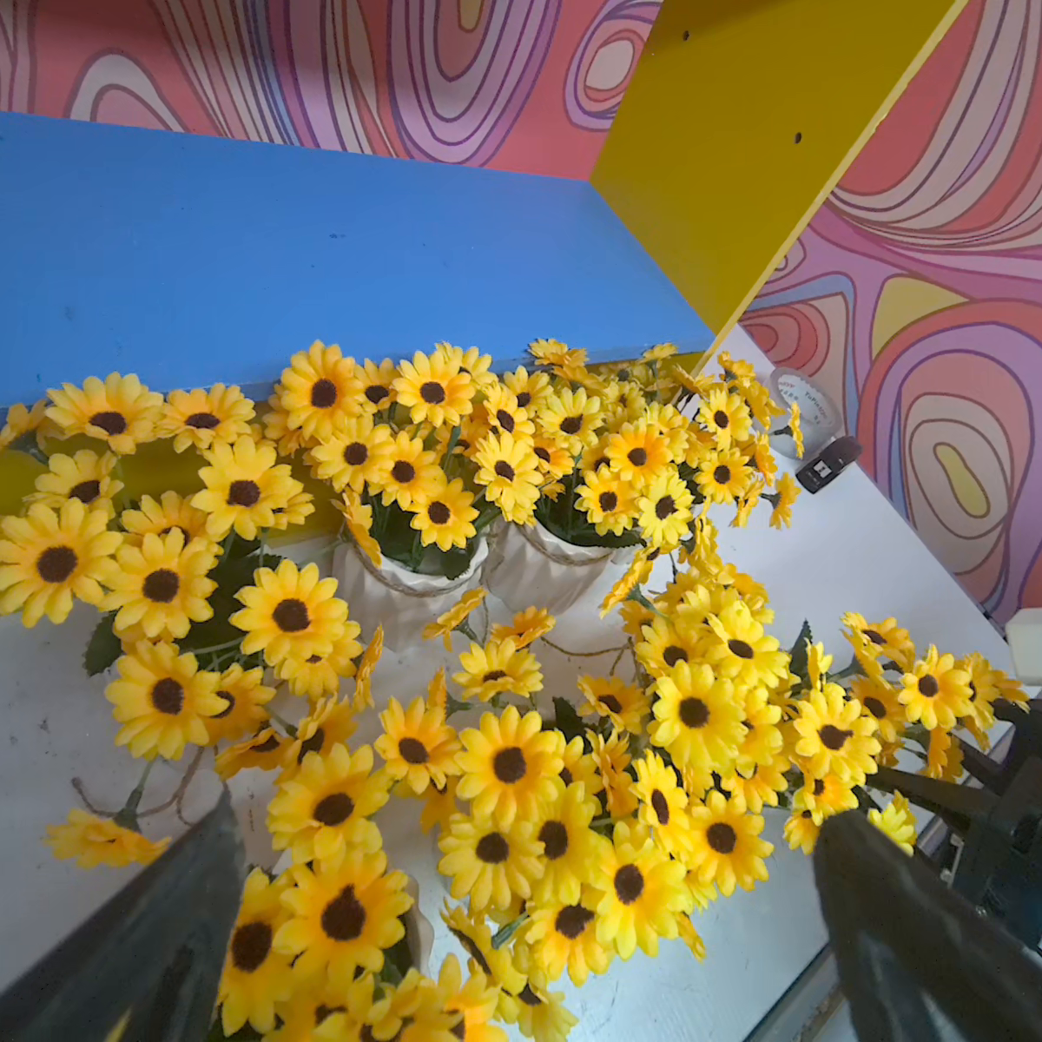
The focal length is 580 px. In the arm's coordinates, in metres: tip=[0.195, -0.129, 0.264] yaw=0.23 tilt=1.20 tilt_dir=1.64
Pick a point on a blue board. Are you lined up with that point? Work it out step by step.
Blue board: at (195, 262)
Where the gripper would land if lowered straight down: (403, 920)
Error right in the image ≈ -0.141 m
Error up in the image ≈ 0.262 m
Image right, in the arm's axes = (cos(yaw), sin(yaw)) = (cos(0.23), sin(0.23)) = (0.974, 0.228)
Image up, in the arm's axes = (-sin(yaw), cos(yaw)) = (-0.228, 0.974)
Move = error right × image right + error up × image up = -0.141 × (0.974, 0.228) + 0.262 × (-0.228, 0.974) = (-0.197, 0.223) m
New position = tip + move = (0.195, -0.129) + (-0.197, 0.223) = (-0.002, 0.094) m
Length of the move = √((-0.197)² + 0.223²) = 0.298 m
Lined up (within 0.02 m)? 0.298 ≥ 0.02, so no
